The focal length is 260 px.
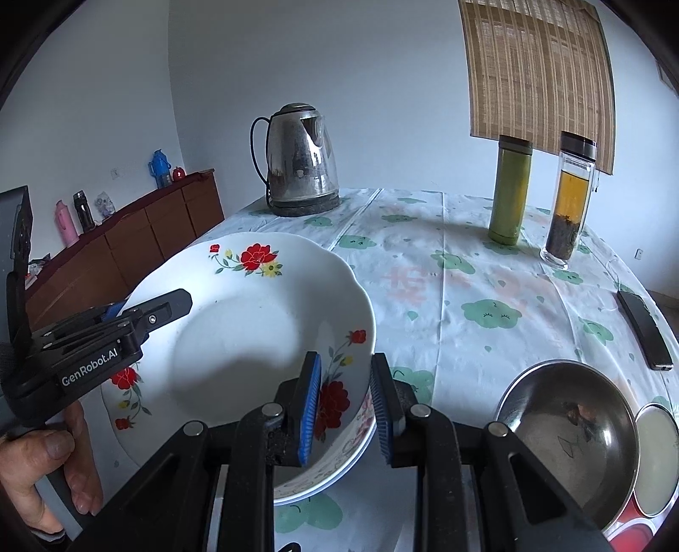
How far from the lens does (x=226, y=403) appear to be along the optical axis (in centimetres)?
13.3

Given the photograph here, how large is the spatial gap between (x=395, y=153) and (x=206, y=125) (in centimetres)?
167.3

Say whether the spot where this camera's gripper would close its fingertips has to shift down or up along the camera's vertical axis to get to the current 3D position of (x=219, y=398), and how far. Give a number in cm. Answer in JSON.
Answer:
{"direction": "down", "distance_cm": 2.7}

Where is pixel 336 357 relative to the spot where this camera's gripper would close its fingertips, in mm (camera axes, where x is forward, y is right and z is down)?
(3, -4, -3)

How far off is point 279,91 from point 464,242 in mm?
1827

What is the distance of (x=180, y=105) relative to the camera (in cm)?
164.9

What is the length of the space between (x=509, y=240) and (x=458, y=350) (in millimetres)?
273

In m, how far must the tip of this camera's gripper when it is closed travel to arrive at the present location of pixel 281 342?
0.05

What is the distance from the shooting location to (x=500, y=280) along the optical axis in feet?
0.97

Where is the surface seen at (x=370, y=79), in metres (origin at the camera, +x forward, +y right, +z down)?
(1.227, 0.180, -1.340)

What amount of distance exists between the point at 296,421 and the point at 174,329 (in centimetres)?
13.4

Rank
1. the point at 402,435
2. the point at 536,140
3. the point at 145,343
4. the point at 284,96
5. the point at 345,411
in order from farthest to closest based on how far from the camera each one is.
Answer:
the point at 284,96 > the point at 536,140 > the point at 145,343 > the point at 345,411 > the point at 402,435

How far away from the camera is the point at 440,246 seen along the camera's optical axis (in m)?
0.37

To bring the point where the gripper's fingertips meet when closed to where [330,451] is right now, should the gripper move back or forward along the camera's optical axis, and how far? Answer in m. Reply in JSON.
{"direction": "back", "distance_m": 0.033}

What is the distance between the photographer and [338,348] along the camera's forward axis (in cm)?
13.5

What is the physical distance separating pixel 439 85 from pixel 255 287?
1704 millimetres

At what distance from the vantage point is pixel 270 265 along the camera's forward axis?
18.2 centimetres

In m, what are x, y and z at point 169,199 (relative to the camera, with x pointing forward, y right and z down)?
(1.642, -1.364, -0.732)

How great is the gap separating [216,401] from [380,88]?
1.77 meters

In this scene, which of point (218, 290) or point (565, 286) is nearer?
point (218, 290)

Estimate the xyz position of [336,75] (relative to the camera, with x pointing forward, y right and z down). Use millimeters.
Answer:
(1264, -35, -1409)

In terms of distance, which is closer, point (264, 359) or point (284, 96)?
point (264, 359)

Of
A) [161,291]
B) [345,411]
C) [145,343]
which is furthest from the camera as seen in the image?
[161,291]

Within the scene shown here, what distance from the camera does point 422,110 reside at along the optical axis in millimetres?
1272

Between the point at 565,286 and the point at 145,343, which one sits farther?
the point at 565,286

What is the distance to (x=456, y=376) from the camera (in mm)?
196

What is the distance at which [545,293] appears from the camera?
0.26 metres
